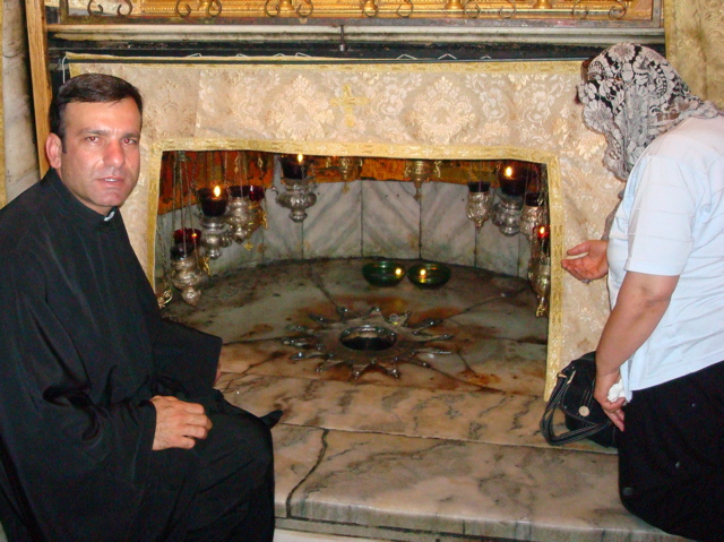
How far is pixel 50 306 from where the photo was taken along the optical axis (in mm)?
1832

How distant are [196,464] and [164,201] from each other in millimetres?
2273

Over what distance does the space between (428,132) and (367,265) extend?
180 centimetres

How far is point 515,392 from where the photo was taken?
122 inches

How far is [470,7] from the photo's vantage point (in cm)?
337

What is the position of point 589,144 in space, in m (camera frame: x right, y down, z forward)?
(0.78, -0.44, 2.57)

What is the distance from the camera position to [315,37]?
2.77 metres

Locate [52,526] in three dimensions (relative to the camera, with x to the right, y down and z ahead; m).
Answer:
(-0.74, 0.61, 1.78)

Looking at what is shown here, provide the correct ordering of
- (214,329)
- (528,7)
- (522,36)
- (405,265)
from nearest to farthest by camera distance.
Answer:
(522,36), (528,7), (214,329), (405,265)

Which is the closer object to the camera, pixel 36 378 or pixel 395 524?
pixel 36 378

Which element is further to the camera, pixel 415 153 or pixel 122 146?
pixel 415 153

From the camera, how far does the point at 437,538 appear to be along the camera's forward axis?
225 centimetres

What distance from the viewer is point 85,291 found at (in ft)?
6.34

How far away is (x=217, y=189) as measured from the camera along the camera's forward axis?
3.50 metres

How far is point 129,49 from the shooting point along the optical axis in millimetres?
2938

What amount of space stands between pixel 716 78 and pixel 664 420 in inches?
47.6

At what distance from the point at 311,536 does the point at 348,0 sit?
243 centimetres

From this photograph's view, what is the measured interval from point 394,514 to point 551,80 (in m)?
1.52

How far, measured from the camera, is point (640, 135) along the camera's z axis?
1934 mm

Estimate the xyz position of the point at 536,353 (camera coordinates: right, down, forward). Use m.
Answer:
(0.81, 0.38, 3.48)

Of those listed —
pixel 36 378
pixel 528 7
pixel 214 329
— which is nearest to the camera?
pixel 36 378

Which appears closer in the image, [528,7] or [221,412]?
[221,412]

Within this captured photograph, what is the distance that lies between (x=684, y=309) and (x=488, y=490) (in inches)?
33.4
